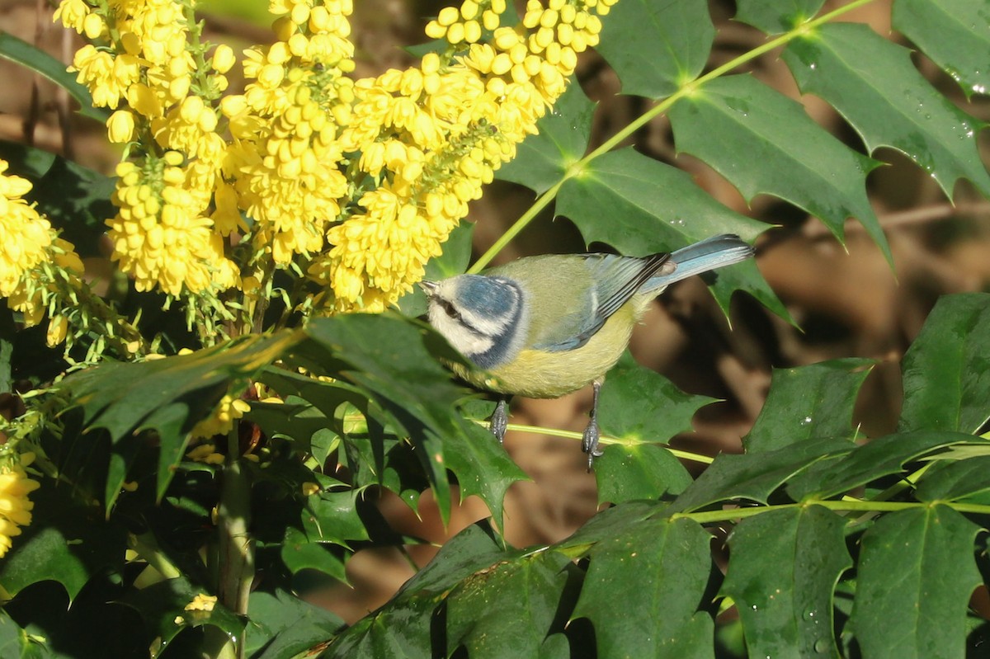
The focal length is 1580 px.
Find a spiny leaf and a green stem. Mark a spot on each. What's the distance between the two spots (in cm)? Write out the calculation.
Spiny leaf: pixel (658, 216), depth ≈ 53.9 cm
Green stem: pixel (234, 534), depth ≈ 47.0 cm
Offset in the image plane ≈ 16.6 cm
Depth offset = 53.9 − 47.0 = 6.9 cm
Straight-line distance = √(offset in the image plane² + depth offset²) = √(16.6² + 6.9²) = 18.0 cm
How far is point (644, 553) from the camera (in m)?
0.435
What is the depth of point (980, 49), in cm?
53.4
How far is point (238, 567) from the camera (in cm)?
47.4
